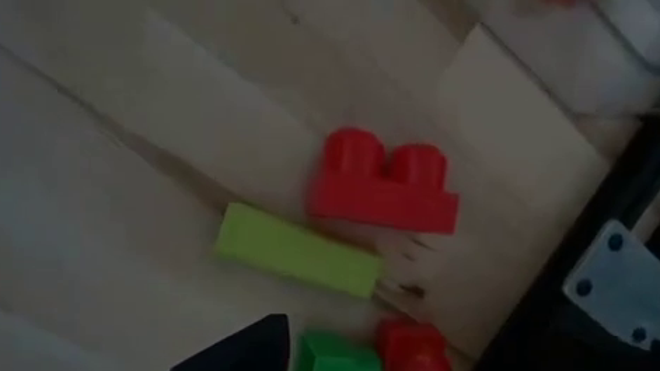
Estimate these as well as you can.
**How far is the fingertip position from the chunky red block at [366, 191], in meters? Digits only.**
0.096

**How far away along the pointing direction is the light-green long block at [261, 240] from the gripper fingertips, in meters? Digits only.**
0.091

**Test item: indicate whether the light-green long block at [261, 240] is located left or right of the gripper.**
left

